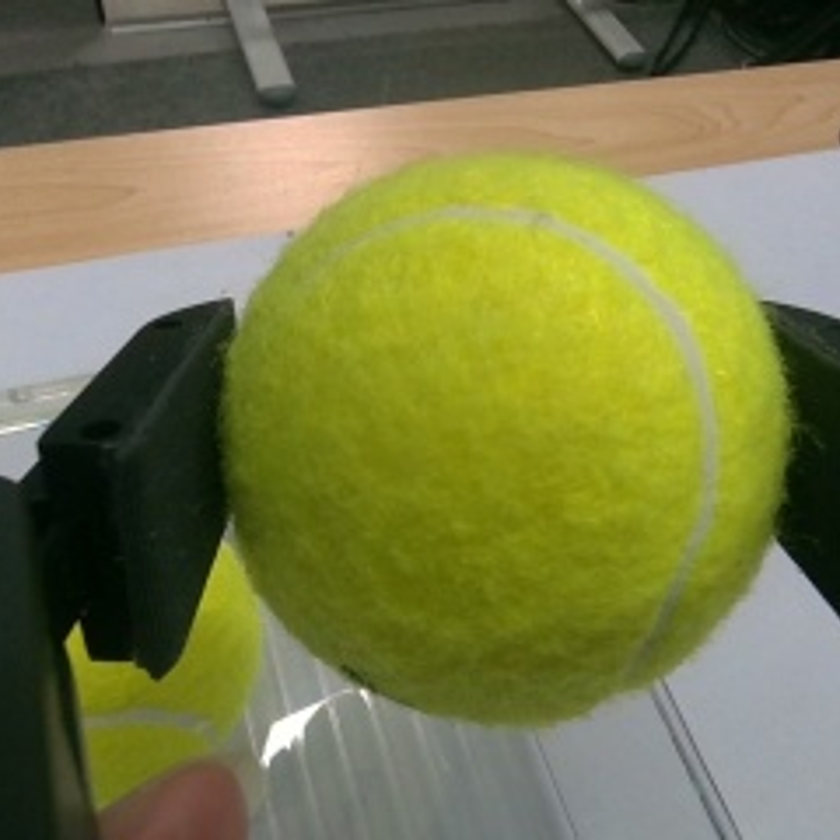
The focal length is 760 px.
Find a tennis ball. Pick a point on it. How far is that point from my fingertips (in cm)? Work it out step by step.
Where the fingertips would meet: pixel (474, 387), depth ≈ 10.8 cm
Tennis ball: pixel (505, 425), depth ≈ 7.4 cm
Ahead = object depth - fingertip depth = 7.4 - 10.8 = -3.4 cm
Right of the fingertips ≈ 0.2 cm
Down from the fingertips ≈ 0.5 cm
Total distance = sqrt(ahead^2 + right^2 + down^2) = sqrt((-3.4)^2 + 0.2^2 + 0.5^2) = 3.4 cm
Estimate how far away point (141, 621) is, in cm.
8.0
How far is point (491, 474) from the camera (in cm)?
7.5
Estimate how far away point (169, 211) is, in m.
0.329
